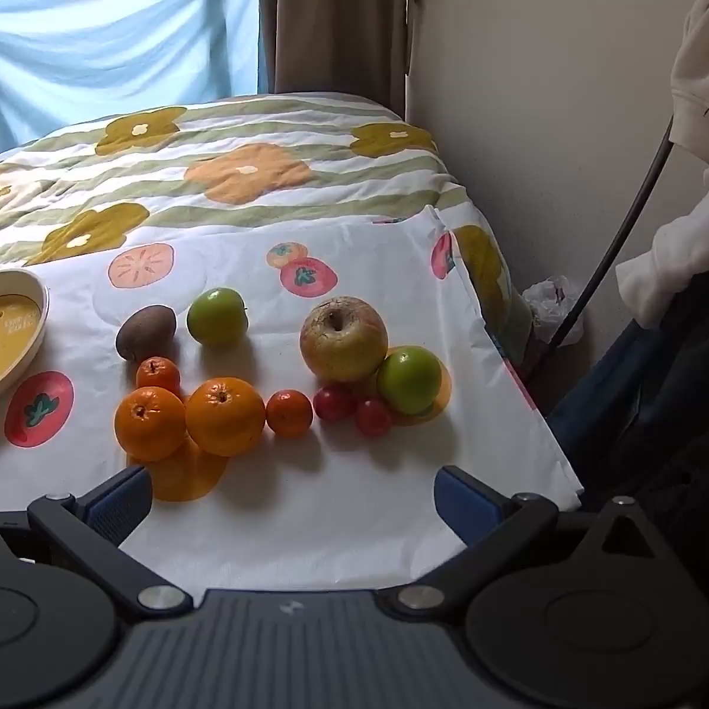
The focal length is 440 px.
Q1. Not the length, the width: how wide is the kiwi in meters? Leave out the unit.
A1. 0.06

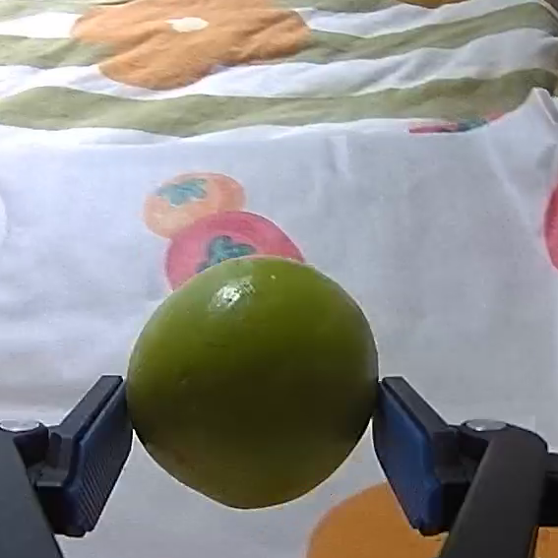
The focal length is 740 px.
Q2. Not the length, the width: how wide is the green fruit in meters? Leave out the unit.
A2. 0.04

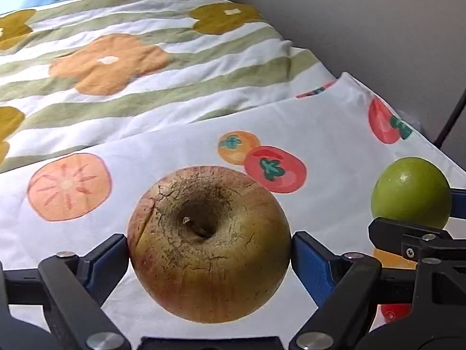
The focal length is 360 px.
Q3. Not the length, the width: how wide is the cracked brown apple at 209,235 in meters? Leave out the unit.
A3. 0.06

